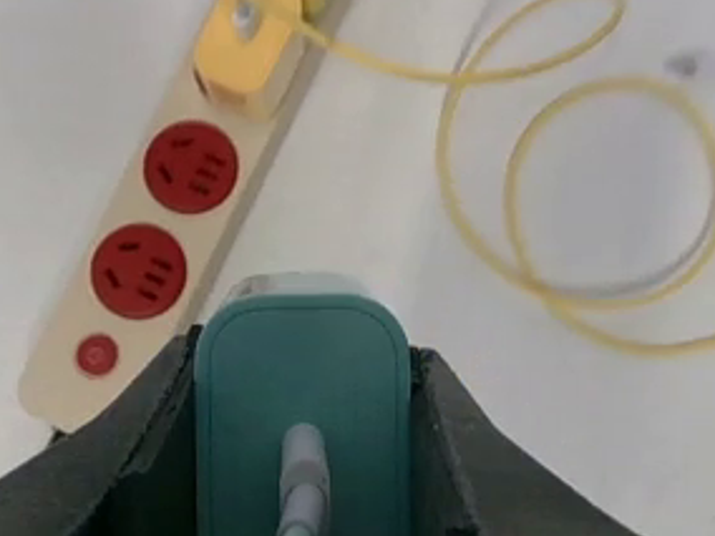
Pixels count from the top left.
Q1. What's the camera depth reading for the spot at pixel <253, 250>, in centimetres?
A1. 40.9

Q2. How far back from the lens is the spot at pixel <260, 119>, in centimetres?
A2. 38.3

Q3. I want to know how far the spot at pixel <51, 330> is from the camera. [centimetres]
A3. 37.5

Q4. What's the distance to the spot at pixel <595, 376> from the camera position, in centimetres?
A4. 40.7

